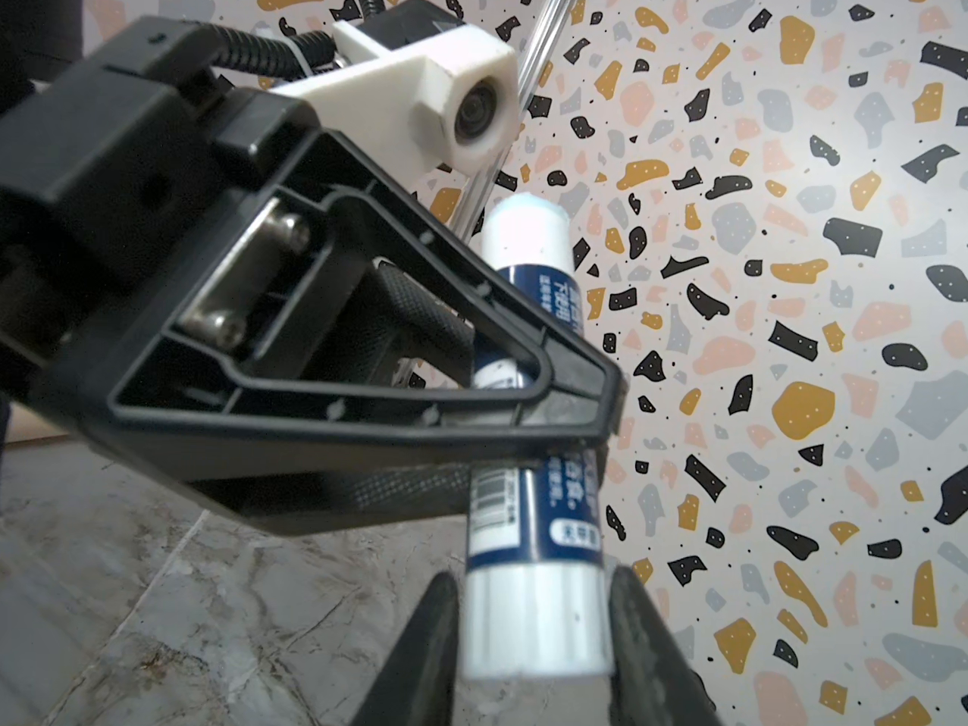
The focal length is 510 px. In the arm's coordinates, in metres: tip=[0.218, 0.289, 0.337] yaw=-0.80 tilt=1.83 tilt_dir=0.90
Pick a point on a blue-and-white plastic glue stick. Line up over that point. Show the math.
Blue-and-white plastic glue stick: pixel (530, 523)
Spot straight below the gripper: (527, 595)
Offset right in the picture ≈ -0.007 m
Offset up in the picture ≈ -0.007 m, after correcting for the viewing angle (in raw pixels, the point is above the landing spot)
Picture right, in the arm's axes = (cos(yaw), sin(yaw)) = (cos(-0.80), sin(-0.80)) = (0.697, -0.717)
Picture up, in the arm's axes = (-sin(yaw), cos(yaw)) = (0.717, 0.697)
Move = offset right * picture right + offset up * picture up = -0.007 * (0.697, -0.717) + (-0.007) * (0.717, 0.697) = (-0.010, 0.000) m
Goal = tip + move = (0.218, 0.289) + (-0.010, 0.000) = (0.208, 0.289) m
Distance to move = sqrt((-0.010)^2 + 0.000^2) = 0.010 m
Lined up already (within 0.02 m)? 0.010 < 0.02, so yes
